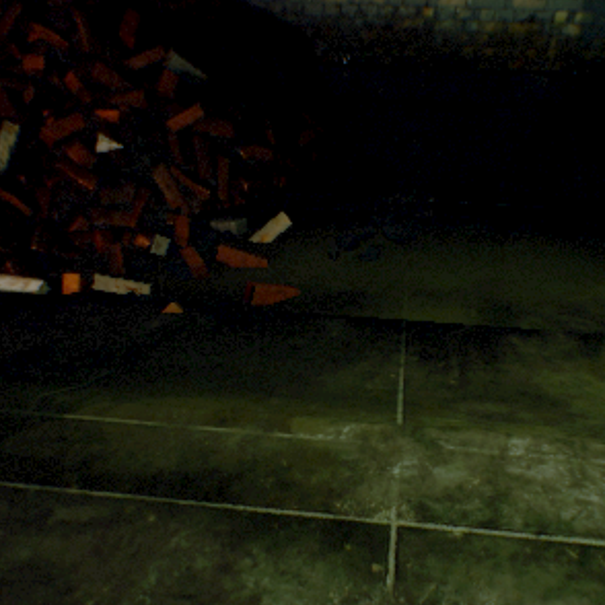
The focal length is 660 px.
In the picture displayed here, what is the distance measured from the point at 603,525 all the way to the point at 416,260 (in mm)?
2638

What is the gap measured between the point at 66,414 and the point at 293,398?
83 centimetres

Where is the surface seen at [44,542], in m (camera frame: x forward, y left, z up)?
(1.79, 0.70, -0.66)

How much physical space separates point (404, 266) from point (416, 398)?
1.65m

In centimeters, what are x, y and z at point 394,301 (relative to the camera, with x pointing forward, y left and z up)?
(381, -54, -1)

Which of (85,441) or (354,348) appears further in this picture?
(354,348)

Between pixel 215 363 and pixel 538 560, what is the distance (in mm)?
1722

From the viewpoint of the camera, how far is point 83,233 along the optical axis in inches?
179

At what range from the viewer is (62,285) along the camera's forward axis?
13.3ft

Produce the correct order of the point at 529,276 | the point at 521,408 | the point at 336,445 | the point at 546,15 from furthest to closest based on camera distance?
1. the point at 546,15
2. the point at 529,276
3. the point at 521,408
4. the point at 336,445

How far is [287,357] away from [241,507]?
1.24 metres

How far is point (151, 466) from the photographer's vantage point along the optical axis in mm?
2029

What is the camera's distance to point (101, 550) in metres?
1.76

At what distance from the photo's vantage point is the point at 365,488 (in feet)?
6.30

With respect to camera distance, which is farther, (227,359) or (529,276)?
(529,276)

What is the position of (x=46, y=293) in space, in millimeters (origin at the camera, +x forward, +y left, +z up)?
(3949, 1481, 29)

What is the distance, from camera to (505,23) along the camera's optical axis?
5494 mm

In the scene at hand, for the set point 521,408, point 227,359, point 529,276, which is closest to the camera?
point 521,408

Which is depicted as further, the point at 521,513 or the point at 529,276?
the point at 529,276

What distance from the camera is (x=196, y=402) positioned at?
2.41 meters

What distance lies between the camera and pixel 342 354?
3092 millimetres

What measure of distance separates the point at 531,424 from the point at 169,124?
11.3ft

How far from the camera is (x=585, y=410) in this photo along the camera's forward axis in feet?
8.46
